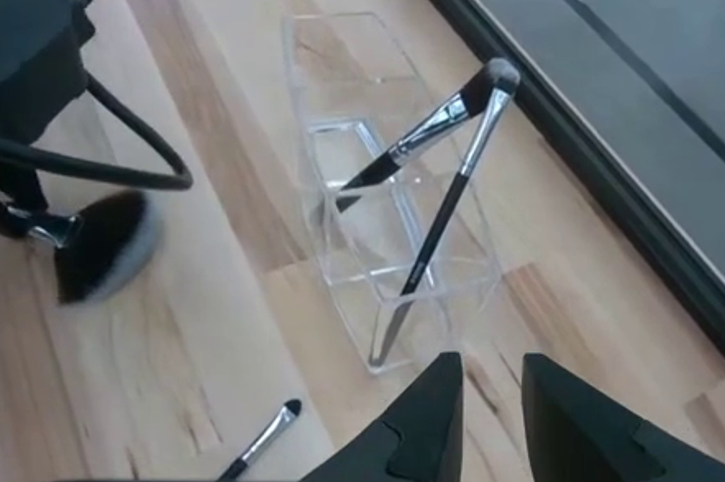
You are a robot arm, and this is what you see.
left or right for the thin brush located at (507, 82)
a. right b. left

a

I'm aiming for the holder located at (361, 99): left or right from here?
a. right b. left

b

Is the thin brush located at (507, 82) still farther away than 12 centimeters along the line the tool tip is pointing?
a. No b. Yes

b

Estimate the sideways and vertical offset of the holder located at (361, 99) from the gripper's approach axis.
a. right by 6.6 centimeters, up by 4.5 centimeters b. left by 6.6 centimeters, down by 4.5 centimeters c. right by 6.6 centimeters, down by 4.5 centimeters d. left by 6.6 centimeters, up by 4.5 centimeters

d

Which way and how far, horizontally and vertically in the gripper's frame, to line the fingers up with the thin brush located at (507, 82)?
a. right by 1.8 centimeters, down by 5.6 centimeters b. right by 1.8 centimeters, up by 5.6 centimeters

b

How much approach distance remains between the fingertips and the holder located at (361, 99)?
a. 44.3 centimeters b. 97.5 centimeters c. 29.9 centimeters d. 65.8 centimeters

c

